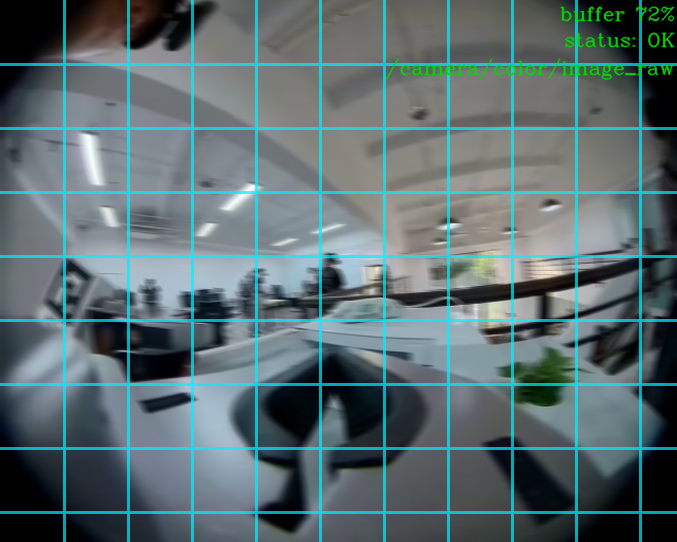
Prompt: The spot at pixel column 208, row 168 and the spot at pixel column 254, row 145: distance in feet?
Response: The spot at pixel column 208, row 168 and the spot at pixel column 254, row 145 sit about 9.4 feet from each other.

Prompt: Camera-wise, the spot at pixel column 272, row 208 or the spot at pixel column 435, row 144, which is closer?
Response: Between the spot at pixel column 435, row 144 and the spot at pixel column 272, row 208, the nearer to the camera turns out to be the spot at pixel column 435, row 144.

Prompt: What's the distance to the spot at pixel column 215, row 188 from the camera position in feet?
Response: The distance between the lens and the spot at pixel column 215, row 188 is 10.4 feet.

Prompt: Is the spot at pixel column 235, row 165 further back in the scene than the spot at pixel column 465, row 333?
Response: yes

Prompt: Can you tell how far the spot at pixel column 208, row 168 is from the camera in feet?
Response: Looking through the camera, the spot at pixel column 208, row 168 is about 8.2 feet away.

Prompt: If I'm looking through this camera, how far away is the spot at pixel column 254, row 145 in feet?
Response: The scene depth at the spot at pixel column 254, row 145 is 3.1 feet.

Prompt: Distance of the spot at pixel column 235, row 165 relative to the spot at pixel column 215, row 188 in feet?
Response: As the crow flies, the spot at pixel column 215, row 188 to the spot at pixel column 235, row 165 is 3.4 feet.

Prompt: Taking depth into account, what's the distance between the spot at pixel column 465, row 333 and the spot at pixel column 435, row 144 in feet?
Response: The direct distance between the spot at pixel column 465, row 333 and the spot at pixel column 435, row 144 works out to 13.1 feet.

